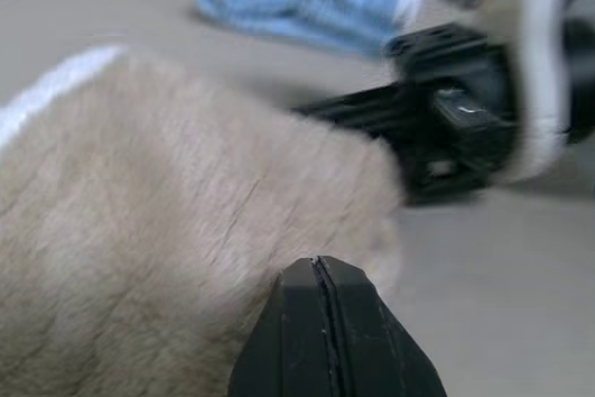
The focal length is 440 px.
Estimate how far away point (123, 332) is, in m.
0.088
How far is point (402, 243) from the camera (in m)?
0.150
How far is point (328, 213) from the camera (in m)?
0.129
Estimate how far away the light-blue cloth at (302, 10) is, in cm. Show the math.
True span ≈ 15.5 cm
Edge pixels: (196, 10), (417, 10)
Apparent span = 417 - 196 = 221 px
Depth = focal length * true span / apparent span = 440 * 15.5 / 221 = 30.9 cm
